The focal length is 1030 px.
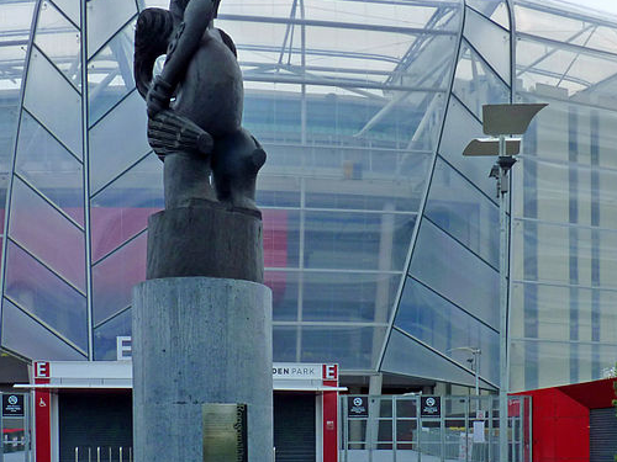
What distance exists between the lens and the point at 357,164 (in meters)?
42.1

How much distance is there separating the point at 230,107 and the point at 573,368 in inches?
1430

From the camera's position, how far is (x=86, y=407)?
3541 centimetres

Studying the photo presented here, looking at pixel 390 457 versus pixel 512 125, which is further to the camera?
pixel 390 457

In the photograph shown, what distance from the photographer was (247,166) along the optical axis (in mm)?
10389

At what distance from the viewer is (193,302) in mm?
9610

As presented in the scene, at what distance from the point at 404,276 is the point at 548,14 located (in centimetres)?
1330

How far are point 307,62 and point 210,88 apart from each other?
32403 mm

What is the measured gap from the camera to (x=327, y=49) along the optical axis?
42447mm

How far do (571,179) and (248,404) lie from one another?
3676cm

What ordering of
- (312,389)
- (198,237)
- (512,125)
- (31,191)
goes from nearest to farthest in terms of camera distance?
(198,237)
(512,125)
(312,389)
(31,191)

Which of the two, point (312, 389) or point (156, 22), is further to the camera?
point (312, 389)

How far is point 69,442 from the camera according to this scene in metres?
35.2

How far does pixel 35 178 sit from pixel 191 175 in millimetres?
31894

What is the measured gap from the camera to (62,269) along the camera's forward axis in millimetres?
40656

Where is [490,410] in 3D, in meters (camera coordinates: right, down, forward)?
(6.54, 6.48, 36.67)

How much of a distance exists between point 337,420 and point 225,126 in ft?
85.9

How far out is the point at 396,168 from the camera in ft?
138

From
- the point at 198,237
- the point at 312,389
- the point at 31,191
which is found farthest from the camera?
the point at 31,191

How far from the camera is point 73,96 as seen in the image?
4091cm

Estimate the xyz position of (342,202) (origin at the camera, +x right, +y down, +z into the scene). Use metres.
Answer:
(1.39, -1.16, 41.93)

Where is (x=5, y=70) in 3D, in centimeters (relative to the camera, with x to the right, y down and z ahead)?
(-1194, -633, 4126)

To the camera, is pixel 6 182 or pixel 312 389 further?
pixel 6 182
